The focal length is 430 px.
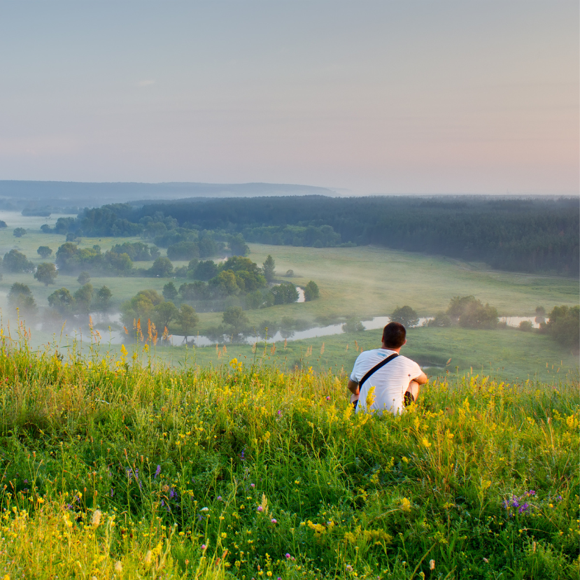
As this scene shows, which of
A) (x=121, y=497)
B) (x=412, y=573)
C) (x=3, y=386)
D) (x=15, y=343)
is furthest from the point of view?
(x=15, y=343)

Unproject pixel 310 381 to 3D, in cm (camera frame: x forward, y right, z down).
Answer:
(533, 25, 113)

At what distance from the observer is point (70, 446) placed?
3.32 m

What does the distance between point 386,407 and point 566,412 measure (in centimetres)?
244

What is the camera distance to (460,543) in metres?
2.46

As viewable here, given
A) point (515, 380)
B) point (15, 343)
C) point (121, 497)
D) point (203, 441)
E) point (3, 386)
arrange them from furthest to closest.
point (515, 380), point (15, 343), point (3, 386), point (203, 441), point (121, 497)

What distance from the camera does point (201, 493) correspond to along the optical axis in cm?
300

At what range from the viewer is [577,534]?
8.16 feet

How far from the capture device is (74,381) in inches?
183

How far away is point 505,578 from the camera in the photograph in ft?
7.54

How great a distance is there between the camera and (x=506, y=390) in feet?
18.9

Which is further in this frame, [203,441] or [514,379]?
[514,379]

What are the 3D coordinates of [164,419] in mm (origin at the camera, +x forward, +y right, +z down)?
(3746, -1087, 1117)

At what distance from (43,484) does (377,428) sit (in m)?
2.45

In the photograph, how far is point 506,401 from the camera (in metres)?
5.16

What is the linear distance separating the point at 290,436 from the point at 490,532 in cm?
153

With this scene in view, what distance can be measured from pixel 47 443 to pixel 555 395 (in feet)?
18.9

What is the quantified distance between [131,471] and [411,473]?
77.8 inches

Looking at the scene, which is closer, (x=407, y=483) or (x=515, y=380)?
(x=407, y=483)

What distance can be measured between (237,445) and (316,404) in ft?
3.05

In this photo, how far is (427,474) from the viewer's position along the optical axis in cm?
292

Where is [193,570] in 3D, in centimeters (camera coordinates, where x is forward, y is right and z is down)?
(225, -50, 146)

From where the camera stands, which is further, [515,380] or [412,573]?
[515,380]
